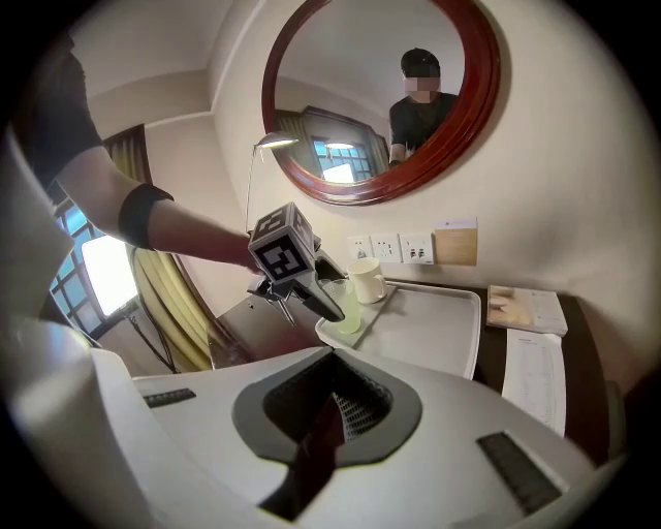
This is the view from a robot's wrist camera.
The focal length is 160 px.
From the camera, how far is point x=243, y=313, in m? 0.580 m
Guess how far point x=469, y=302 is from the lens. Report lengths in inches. 10.5 in
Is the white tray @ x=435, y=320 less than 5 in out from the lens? no
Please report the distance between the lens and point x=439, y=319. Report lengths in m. 0.268 m
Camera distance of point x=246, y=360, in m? 0.342 m
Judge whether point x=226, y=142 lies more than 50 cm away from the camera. yes
